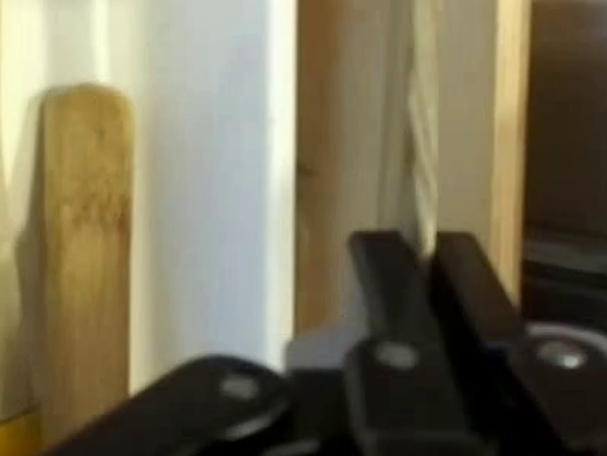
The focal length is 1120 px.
Estimate the distance between the camera and the spot at (511,198). (Unit: meters) Return JSON.
=> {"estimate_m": 0.272}
Determine whether the spot at (11,114) or the spot at (314,124) is closer to the camera. Return JSON.
=> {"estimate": "spot at (11,114)"}
Distance between the spot at (511,198) and the spot at (11,114) please
(Unit: meters) Return JSON.
=> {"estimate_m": 0.120}
How far away from the viewer does the spot at (275,303) sit? (Unit: meters) Return JSON.
=> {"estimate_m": 0.278}
